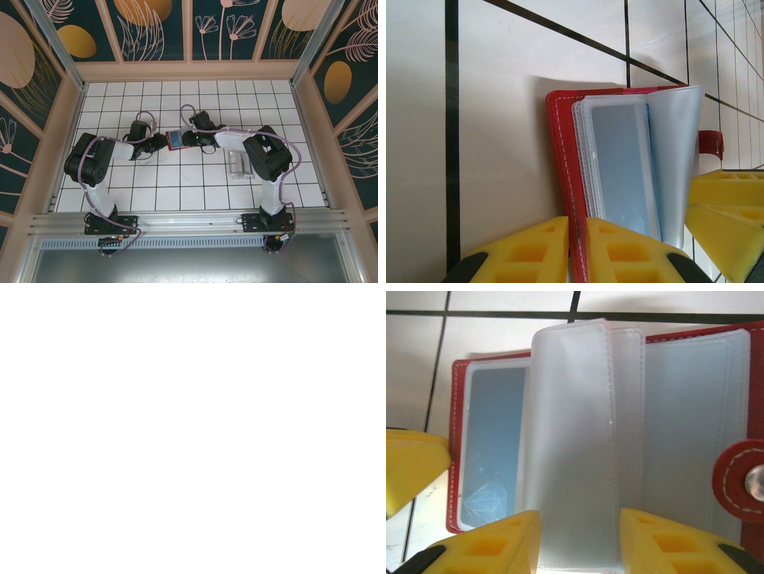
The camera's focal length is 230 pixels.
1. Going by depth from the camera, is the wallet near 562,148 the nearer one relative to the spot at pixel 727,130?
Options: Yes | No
Yes
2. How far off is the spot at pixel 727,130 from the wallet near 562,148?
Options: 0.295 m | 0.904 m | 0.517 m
0.295 m
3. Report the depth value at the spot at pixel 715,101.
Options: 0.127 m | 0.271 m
0.271 m
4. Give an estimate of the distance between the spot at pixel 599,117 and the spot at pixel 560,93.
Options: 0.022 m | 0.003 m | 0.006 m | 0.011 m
0.022 m
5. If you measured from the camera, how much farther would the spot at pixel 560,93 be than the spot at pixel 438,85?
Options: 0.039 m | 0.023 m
0.023 m
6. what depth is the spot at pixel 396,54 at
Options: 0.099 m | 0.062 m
0.062 m
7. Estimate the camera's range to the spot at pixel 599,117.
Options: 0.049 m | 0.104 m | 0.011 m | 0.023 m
0.104 m
